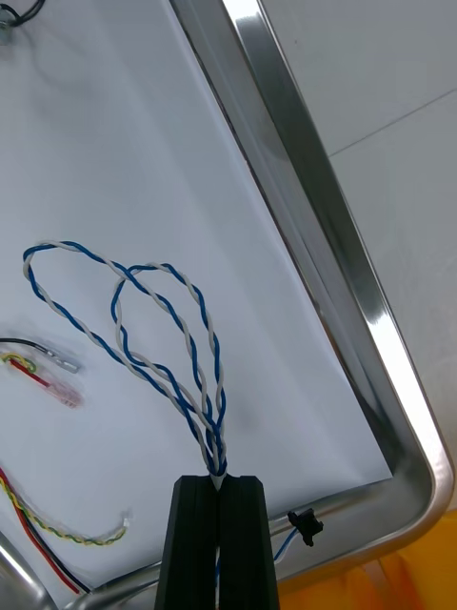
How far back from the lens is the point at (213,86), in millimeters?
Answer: 144 mm
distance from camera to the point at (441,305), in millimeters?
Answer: 178 mm
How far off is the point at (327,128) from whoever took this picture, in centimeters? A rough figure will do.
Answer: 15 cm
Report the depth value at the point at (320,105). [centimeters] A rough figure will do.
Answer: 15 cm
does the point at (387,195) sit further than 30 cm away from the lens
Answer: Nope
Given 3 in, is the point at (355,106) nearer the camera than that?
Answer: Nope
